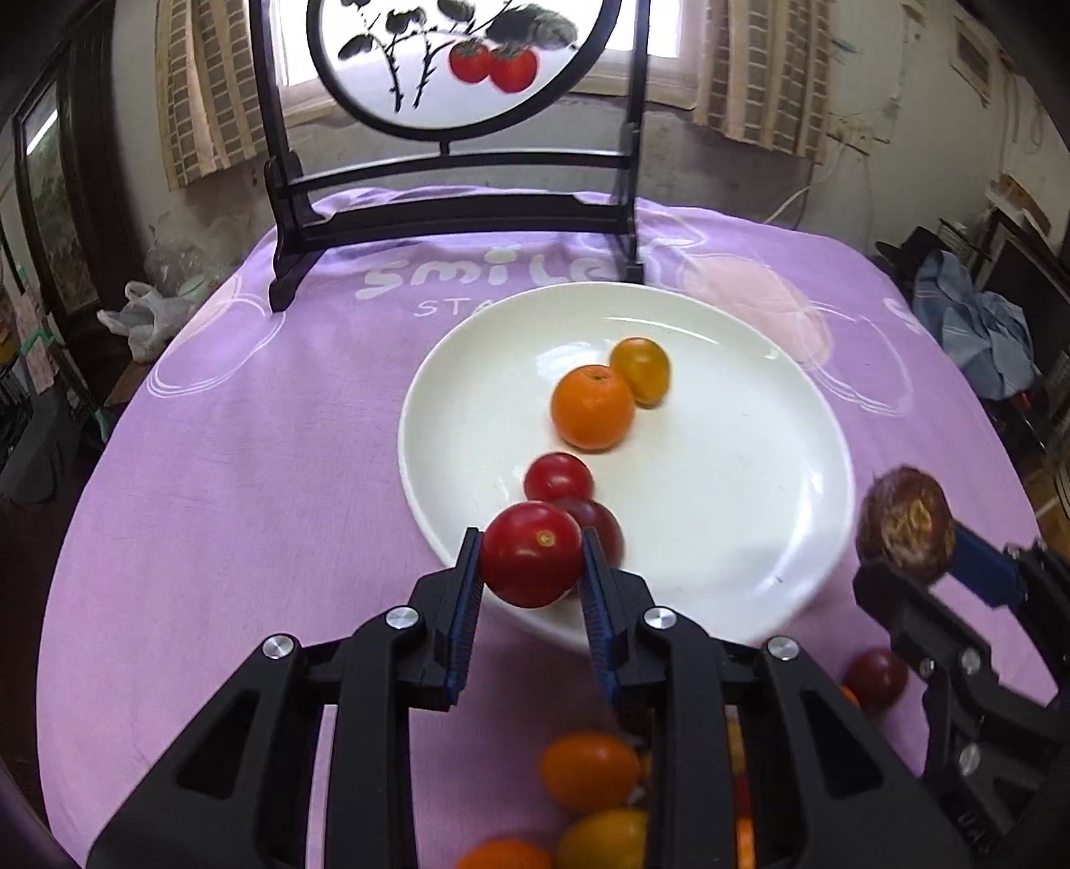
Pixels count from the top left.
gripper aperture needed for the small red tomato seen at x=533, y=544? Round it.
roughly 3 centimetres
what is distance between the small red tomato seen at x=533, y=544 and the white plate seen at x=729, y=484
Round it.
roughly 16 centimetres
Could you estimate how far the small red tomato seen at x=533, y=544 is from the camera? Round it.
roughly 10 centimetres
